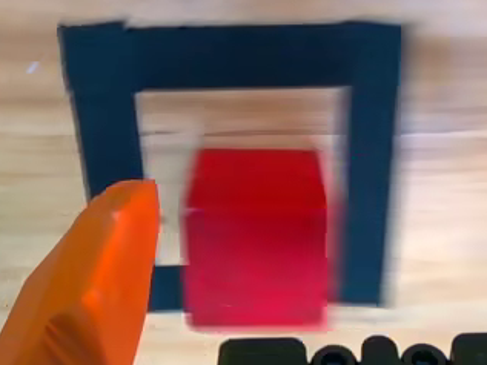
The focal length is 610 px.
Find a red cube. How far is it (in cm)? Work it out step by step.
Location: (258, 236)
Opposite edges: (185, 239), (326, 239)
Span in the image = 326 − 185 = 141 px
True span ≈ 3.7 cm
Depth = focal length × true span ÷ span in the image = 610 × 3.7 ÷ 141 = 16.0 cm
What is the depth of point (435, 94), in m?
0.19
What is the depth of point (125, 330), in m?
0.11
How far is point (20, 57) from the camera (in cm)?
17.7
